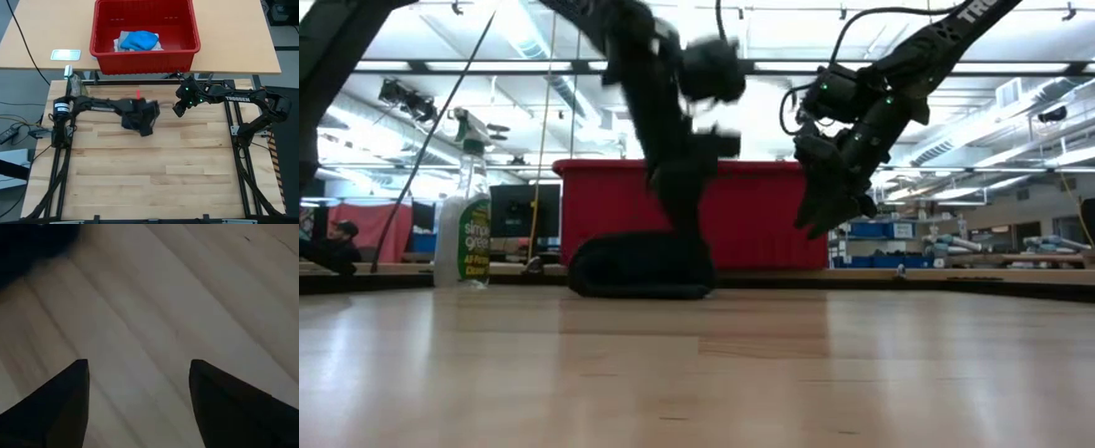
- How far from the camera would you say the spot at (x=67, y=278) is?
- Roughly 8.2 inches
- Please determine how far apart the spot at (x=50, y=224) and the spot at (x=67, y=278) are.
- Roughly 1.7 inches
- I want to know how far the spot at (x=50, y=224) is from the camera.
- Roughly 8.2 inches
